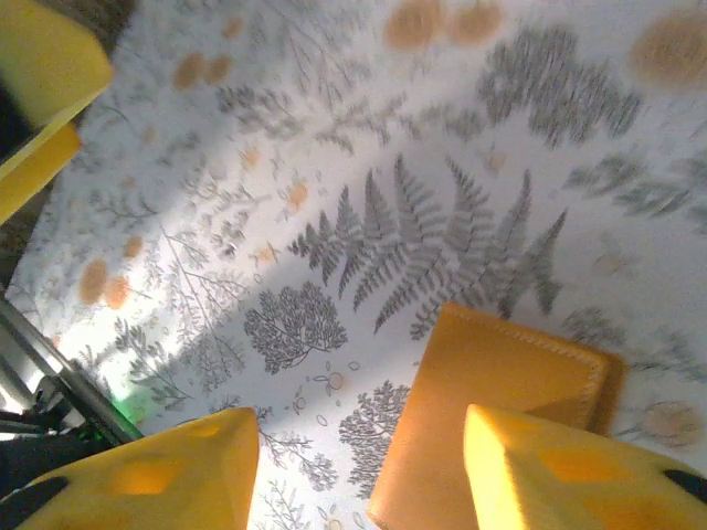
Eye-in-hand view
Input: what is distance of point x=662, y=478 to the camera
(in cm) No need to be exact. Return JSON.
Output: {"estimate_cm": 6}
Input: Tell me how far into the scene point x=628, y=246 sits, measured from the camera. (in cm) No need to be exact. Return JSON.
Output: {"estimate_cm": 18}
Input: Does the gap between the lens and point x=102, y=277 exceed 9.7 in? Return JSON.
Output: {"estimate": true}
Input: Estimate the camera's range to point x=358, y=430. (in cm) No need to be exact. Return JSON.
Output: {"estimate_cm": 22}
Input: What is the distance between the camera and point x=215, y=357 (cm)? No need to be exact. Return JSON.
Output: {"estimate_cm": 28}
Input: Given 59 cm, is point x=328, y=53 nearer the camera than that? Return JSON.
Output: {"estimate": true}
